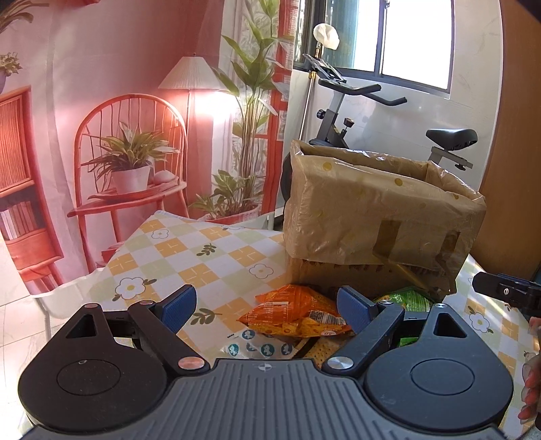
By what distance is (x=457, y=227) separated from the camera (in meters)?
0.28

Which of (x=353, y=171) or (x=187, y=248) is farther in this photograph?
(x=187, y=248)

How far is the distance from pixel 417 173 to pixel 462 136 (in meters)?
0.55

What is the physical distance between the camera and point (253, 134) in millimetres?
1023

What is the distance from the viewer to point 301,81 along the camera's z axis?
143.4 cm

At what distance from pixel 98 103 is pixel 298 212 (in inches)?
26.98

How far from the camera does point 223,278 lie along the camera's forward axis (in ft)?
1.42

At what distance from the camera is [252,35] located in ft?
2.53

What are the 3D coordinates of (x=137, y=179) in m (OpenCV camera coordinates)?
(-0.432, -0.167, 0.765)

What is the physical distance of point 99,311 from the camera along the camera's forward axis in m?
0.08

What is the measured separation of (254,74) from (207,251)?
0.77 meters

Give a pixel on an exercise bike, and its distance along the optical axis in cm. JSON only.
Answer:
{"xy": [333, 113], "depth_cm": 116.7}

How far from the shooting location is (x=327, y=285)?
0.36 m

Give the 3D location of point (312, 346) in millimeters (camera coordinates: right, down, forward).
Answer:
(61, 152, 300)

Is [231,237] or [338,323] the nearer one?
[338,323]

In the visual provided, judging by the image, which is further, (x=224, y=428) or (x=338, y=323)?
(x=338, y=323)

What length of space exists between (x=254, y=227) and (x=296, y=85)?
0.96 meters

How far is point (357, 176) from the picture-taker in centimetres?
27.3
